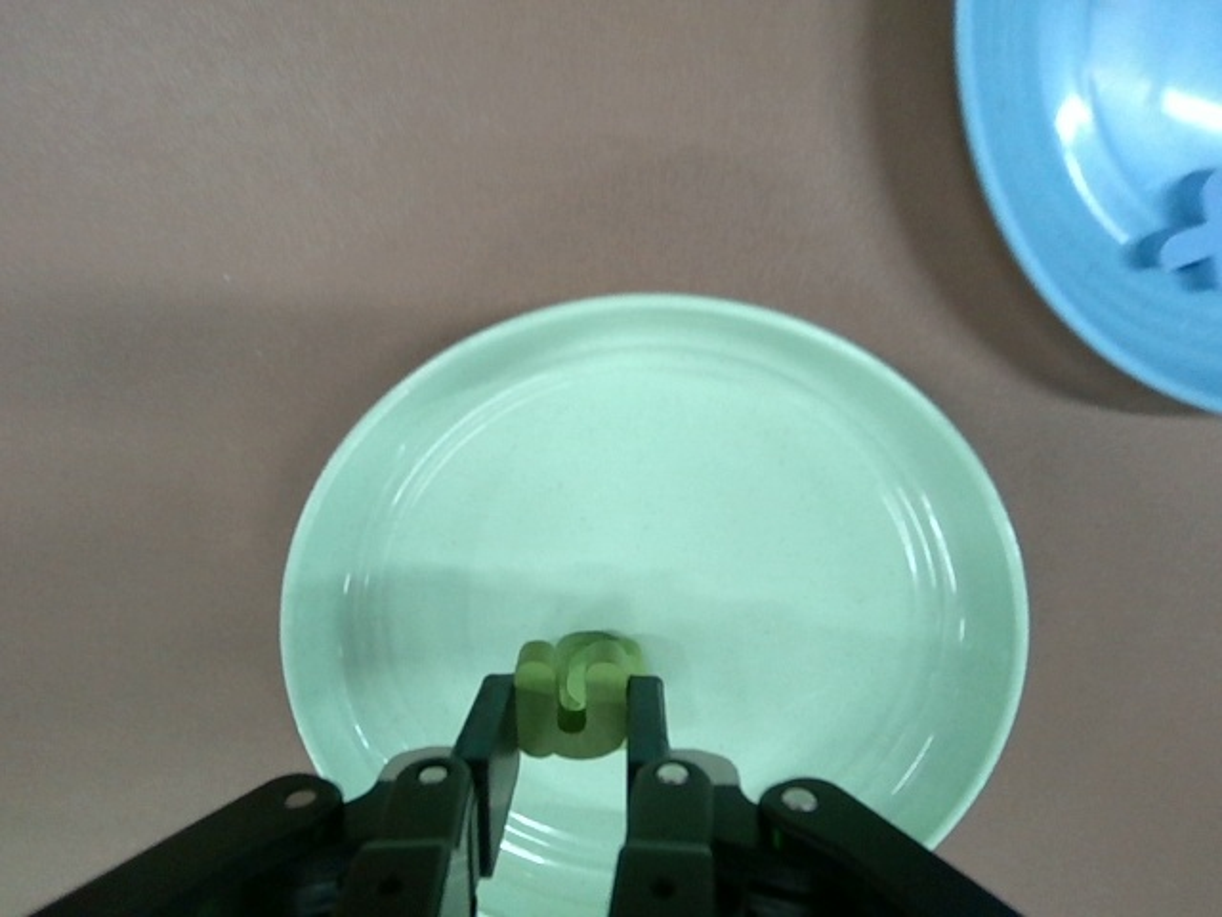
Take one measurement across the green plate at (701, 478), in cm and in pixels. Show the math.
Real span ≈ 18.5 cm
Edge pixels: (298, 528), (1025, 588)
Apparent span = sqrt((1025 - 298)^2 + (588 - 528)^2) = 729 px
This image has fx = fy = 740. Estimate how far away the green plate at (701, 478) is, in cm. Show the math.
Depth = focal length * real span / apparent span = 740 * 18.5 / 729 = 18.8 cm
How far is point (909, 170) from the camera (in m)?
0.186
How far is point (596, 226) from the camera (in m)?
0.191
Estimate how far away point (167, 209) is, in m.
0.192
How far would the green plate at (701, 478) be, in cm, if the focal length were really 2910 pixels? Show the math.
Depth = focal length * real span / apparent span = 2910 * 18.5 / 729 = 73.8 cm
